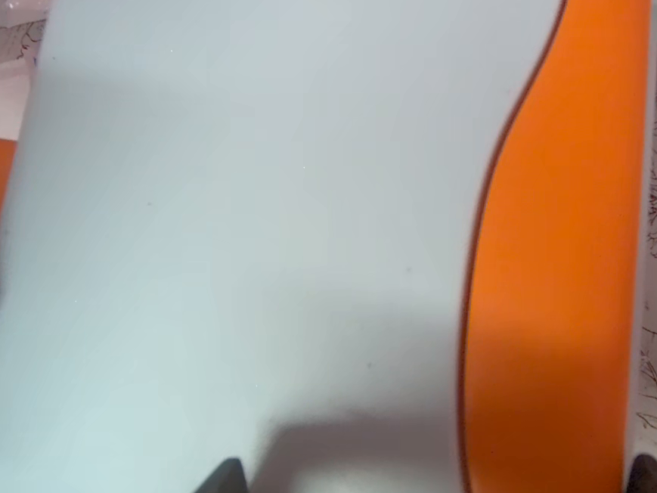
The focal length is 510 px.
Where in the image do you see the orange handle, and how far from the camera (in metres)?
(555, 147), 0.087 metres

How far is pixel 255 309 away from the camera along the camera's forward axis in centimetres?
11.1

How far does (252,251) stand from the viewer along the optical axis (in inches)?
4.43

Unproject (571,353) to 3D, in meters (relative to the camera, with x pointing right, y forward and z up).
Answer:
(0.043, 0.085, -0.018)

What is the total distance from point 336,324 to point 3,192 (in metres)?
0.105

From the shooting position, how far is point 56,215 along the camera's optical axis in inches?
5.40

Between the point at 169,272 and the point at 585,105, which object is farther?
the point at 169,272

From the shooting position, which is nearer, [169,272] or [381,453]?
[381,453]

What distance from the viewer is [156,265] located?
0.405 feet

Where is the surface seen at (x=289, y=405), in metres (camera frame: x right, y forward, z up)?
(-0.006, 0.107, -0.029)

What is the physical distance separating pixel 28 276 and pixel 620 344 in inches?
5.20

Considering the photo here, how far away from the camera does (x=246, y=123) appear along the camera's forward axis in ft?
0.380

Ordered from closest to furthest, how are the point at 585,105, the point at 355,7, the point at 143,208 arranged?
the point at 585,105 → the point at 355,7 → the point at 143,208

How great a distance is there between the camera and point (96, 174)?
0.438 ft

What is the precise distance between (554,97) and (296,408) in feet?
0.245

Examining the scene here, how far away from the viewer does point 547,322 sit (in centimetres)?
8.7

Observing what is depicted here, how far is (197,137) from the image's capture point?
0.122 m

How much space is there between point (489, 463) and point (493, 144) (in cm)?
5.4
